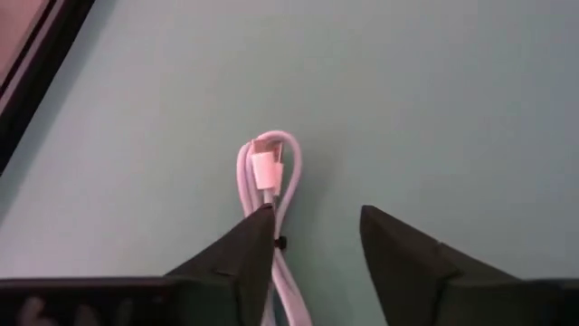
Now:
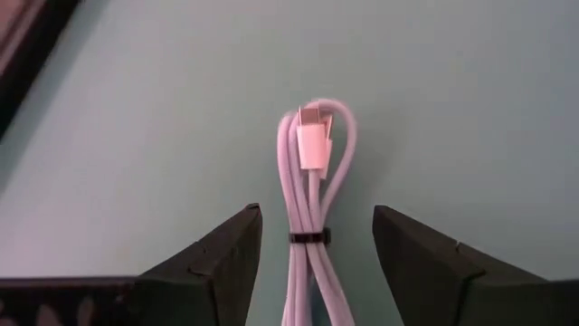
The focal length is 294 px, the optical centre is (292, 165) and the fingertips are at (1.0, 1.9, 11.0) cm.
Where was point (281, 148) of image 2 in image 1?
[240, 172]
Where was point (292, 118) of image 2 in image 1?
[248, 147]
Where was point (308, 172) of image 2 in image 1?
[262, 191]
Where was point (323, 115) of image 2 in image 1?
[274, 144]
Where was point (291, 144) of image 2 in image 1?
[248, 168]
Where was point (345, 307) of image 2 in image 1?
[302, 306]
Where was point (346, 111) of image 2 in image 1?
[292, 140]
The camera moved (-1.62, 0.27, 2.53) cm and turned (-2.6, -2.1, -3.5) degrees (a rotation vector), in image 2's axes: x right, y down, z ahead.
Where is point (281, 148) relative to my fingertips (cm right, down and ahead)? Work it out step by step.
In image 1: (240, 172)
Lens distortion: small
Without the rotation = (240, 172) rotated by (2.6, 2.1, 3.5) degrees = (251, 156)
Shift in x = 251 - 281 = -30 px
Pixels from centre = 251 - 292 = -41 px
Depth = (focal length * move right - pixels from centre * move ahead) / shift = (294 * (-1.62) - (-41) * 2.53) / (-30) = (-476.28 - (-103.73)) / (-30) = -372.55 / (-30) = 12.4 cm
Right of the camera = (x - centre x) * depth / focal length = (281 - 292) * 12.4 / 294 = -0.5 cm
Down from the camera = (y - centre y) * depth / focal length = (148 - 165) * 12.4 / 294 = -0.7 cm
Offset = (right, down, depth) - fingertips = (-0.5, -0.7, 12.4) - (1.0, 1.9, 11.0) = (-1.5, -2.6, 1.4) cm
Between the fingers? no
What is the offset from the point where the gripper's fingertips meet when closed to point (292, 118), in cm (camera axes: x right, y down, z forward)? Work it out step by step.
In image 1: (248, 147)
Lens distortion: small
Without the rotation = (248, 147) rotated by (2.6, 2.1, 3.5) degrees = (260, 131)
Shift in x = 260 - 292 = -32 px
Pixels from centre = 260 - 292 = -32 px
Depth = (focal length * move right - pixels from centre * move ahead) / shift = (294 * (-1.62) - (-32) * 2.53) / (-32) = (-476.28 - (-80.96)) / (-32) = -395.32 / (-32) = 12.4 cm
Right of the camera = (x - centre x) * depth / focal length = (292 - 292) * 12.4 / 294 = 0.0 cm
Down from the camera = (y - centre y) * depth / focal length = (118 - 165) * 12.4 / 294 = -2.0 cm
Offset = (right, down, depth) - fingertips = (0.0, -2.0, 12.4) - (1.0, 1.9, 11.0) = (-1.0, -3.9, 1.4) cm
Between the fingers? no
